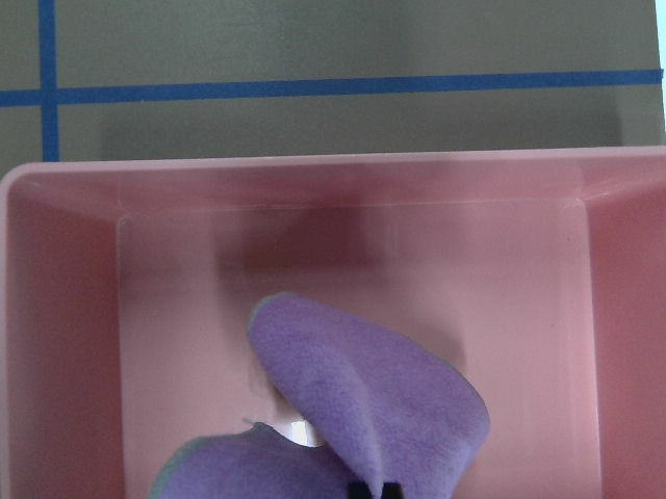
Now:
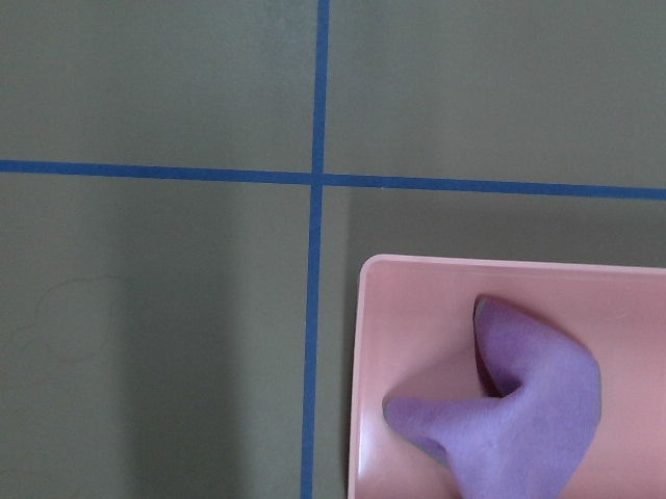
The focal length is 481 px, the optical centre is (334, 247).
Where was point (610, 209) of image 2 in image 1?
[461, 107]
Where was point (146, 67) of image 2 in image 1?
out of view
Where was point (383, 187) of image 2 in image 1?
[143, 101]
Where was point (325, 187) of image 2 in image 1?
[61, 107]
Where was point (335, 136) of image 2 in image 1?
[70, 37]
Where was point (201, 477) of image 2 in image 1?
out of view
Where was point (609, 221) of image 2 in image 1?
[461, 124]
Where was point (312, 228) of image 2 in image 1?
hidden
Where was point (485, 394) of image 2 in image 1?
hidden
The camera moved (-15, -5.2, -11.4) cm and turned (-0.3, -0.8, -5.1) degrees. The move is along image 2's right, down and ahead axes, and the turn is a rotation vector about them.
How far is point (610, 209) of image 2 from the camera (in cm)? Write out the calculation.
In image 1: (461, 107)
Lens distortion: small
Corrected for the turn = (461, 107) rotated by (0.3, 0.8, 5.1) degrees = (481, 116)
Disparity in x = 481 − 610 = -129 px
Pixels from centre = 481 − 334 = 147 px
Depth = (focal length × move right − pixels from centre × move ahead) ÷ disparity = (481 × (-15) − 147 × (-11.4)) ÷ (-129) = (-7215 − (-1675.8)) ÷ (-129) = -5539.2 ÷ (-129) = 42.9 cm
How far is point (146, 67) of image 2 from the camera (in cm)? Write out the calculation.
In image 1: out of view, so can't triangulate
Depth by eye ≈ 40.8 cm
